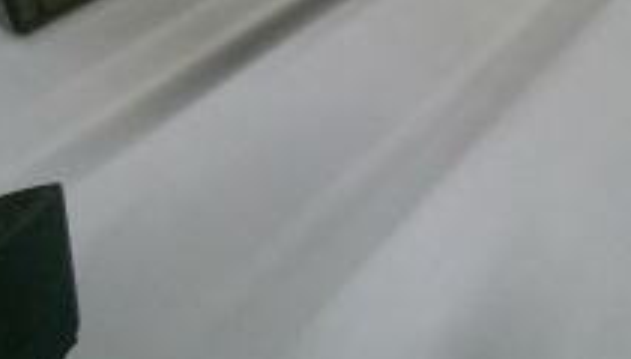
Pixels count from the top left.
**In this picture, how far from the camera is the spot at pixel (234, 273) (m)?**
approximately 0.158 meters

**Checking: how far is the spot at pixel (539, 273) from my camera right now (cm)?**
approximately 16.7 centimeters

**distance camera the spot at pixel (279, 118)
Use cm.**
approximately 18.9 centimeters

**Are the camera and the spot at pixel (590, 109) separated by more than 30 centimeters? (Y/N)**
N

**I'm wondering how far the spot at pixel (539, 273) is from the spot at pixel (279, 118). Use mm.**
approximately 83 millimeters

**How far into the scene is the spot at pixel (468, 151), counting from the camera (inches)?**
approximately 7.5 inches

